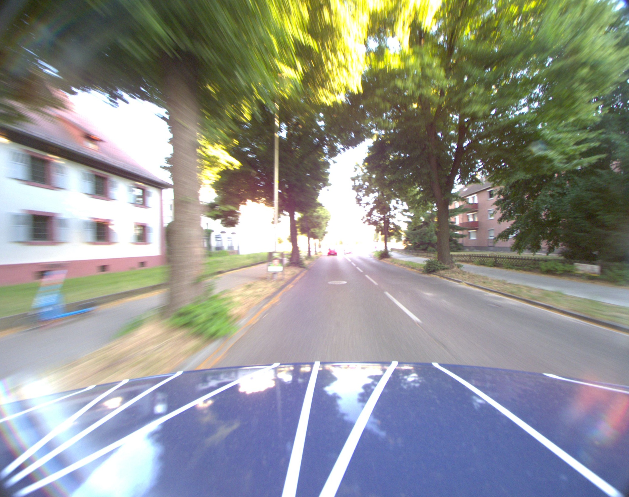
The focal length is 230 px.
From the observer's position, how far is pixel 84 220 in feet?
46.4

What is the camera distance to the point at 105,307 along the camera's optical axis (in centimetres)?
618

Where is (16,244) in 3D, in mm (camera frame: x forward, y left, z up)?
(11118, 14150, 207)

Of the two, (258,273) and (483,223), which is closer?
(258,273)

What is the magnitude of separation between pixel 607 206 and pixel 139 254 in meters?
28.8

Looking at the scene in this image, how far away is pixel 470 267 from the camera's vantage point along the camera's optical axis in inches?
552

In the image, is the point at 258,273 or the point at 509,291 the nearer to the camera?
the point at 509,291

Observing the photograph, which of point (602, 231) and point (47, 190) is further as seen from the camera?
point (47, 190)

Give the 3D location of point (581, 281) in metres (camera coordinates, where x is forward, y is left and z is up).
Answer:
(8.62, -10.21, -1.25)

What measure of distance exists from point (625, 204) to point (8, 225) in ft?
86.8

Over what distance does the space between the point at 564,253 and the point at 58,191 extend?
26762 millimetres

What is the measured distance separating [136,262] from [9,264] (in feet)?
22.7

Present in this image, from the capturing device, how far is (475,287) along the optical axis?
840 centimetres

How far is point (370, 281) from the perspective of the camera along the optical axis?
411 inches

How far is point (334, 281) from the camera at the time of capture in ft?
35.2

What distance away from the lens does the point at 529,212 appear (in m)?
13.6

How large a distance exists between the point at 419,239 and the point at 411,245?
212 centimetres

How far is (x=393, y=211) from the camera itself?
25399mm

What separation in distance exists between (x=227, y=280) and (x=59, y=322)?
6.31 meters

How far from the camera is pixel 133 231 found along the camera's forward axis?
17.5 m

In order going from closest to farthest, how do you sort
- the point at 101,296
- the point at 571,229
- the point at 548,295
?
1. the point at 548,295
2. the point at 101,296
3. the point at 571,229

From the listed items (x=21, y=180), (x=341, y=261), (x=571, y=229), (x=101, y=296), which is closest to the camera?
(x=101, y=296)

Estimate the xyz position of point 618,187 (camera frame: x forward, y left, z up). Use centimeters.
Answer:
(897, -1213, 244)
